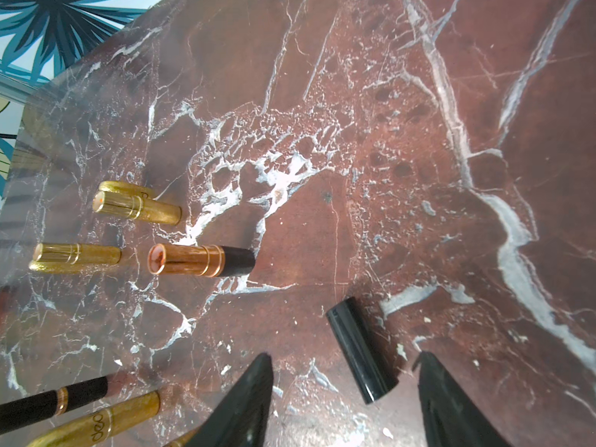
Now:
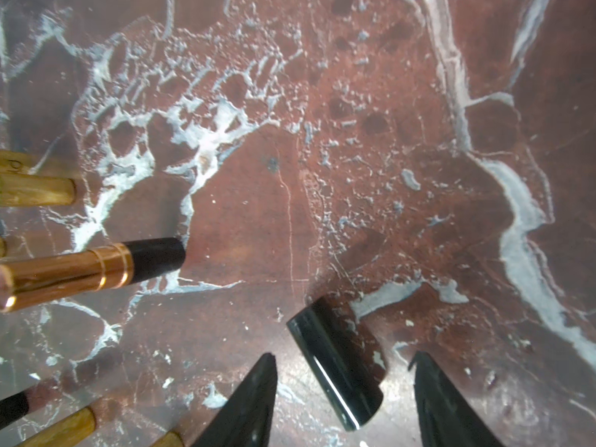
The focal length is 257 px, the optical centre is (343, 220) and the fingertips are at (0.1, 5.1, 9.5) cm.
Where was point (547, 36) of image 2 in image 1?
[523, 113]
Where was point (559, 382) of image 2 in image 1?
[554, 374]
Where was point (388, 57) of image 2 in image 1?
[413, 126]
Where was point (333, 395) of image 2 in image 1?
[361, 382]
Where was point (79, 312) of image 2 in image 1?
[165, 308]
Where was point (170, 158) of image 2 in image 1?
[253, 192]
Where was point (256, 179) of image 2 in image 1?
[314, 207]
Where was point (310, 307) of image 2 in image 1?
[348, 302]
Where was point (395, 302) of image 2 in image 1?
[415, 302]
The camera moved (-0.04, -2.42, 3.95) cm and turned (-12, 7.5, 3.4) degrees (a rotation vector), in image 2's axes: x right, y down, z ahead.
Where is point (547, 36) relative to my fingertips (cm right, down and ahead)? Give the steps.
Same point in image 1: (523, 113)
Lens distortion: small
Without the rotation = (523, 113) rotated by (12, -7.5, -3.4) degrees = (486, 45)
Parallax in x = 486 − 547 = -61 px
Pixels from centre = 486 − 343 = 143 px
Depth = (focal length × move right − pixels from centre × move ahead) ÷ parallax = (257 × (-0.04) − 143 × 3.95) ÷ (-61) = (-10.28 − 564.85) ÷ (-61) = -575.13 ÷ (-61) = 9.4 cm
Right of the camera ≈ 7.5 cm
Down from the camera ≈ -6.3 cm
Offset = (right, down, depth) − fingertips = (7.5, -6.3, 9.4) − (0.1, 5.1, 9.5) = (7.4, -11.4, -0.1) cm
Between the fingers? no
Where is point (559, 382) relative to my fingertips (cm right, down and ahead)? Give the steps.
Same point in image 1: (554, 374)
Lens distortion: small
Without the rotation = (554, 374) rotated by (12, -7.5, -3.4) degrees = (494, 289)
Parallax in y = 289 − 382 = -93 px
Pixels from centre = 289 − 220 = 69 px
Depth = (focal length × move down − pixels from centre × move ahead) ÷ parallax = (257 × (-2.42) − 69 × 3.95) ÷ (-93) = (-621.94 − 272.55) ÷ (-93) = -894.49 ÷ (-93) = 9.6 cm
Right of the camera ≈ 8.1 cm
Down from the camera ≈ 5.7 cm
Offset = (right, down, depth) − fingertips = (8.1, 5.7, 9.6) − (0.1, 5.1, 9.5) = (8.0, 0.6, 0.1) cm
Between the fingers? no
